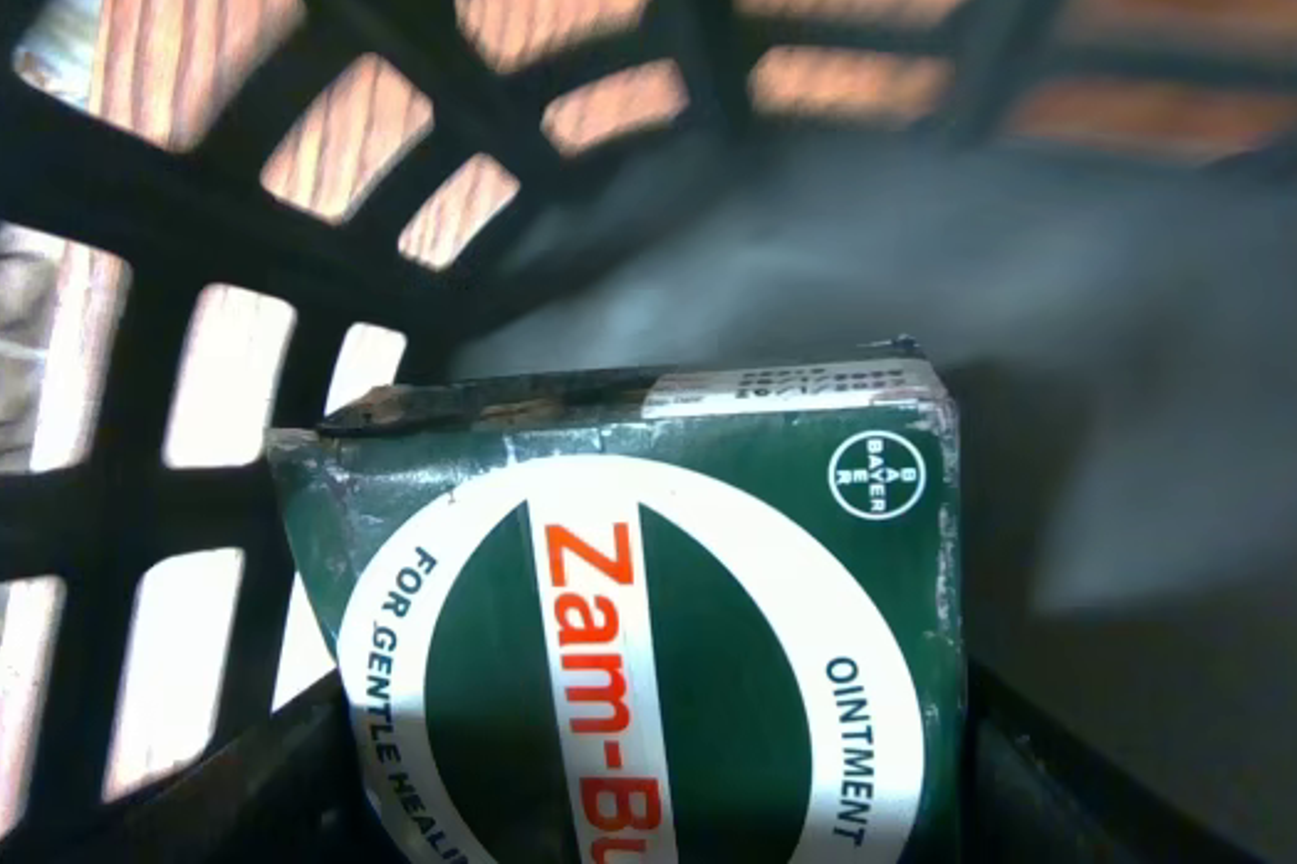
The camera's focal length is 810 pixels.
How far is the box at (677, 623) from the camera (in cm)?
7.8
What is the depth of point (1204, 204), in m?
0.131
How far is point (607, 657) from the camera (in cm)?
7.7
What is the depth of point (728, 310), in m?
0.147
